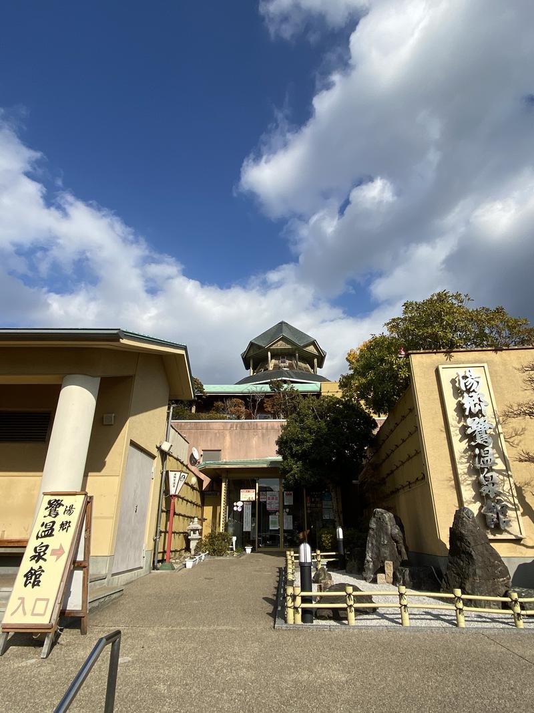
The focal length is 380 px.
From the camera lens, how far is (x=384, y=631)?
17.0ft

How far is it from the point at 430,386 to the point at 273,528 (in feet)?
34.0

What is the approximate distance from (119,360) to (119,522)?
3.28 metres

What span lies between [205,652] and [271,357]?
35.4 metres

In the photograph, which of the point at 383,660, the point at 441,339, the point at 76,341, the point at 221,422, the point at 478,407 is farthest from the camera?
the point at 221,422

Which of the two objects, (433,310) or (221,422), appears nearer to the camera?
(433,310)

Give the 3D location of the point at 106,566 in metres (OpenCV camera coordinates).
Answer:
(-3.01, 3.94, 7.17)

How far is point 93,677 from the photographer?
3766mm

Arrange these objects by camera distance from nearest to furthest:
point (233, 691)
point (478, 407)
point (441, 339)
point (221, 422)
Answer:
point (233, 691)
point (478, 407)
point (441, 339)
point (221, 422)

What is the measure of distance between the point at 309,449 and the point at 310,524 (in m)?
3.62

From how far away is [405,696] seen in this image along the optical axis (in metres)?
3.33

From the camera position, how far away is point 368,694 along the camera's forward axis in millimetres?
3365

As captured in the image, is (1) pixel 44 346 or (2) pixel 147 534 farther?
(2) pixel 147 534

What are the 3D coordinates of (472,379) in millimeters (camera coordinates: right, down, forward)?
(4755, 539, 8836)

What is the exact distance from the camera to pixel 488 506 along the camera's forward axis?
25.7 feet

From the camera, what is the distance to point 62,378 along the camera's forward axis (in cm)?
750

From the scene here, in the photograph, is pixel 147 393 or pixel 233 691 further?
pixel 147 393

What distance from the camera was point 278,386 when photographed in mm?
29078

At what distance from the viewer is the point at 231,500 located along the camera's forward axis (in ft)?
55.0

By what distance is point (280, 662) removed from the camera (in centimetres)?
407

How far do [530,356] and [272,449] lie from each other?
1488 cm

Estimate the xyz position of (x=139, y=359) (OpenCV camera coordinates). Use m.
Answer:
(-2.96, 0.06, 8.85)

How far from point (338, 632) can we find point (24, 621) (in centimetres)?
388
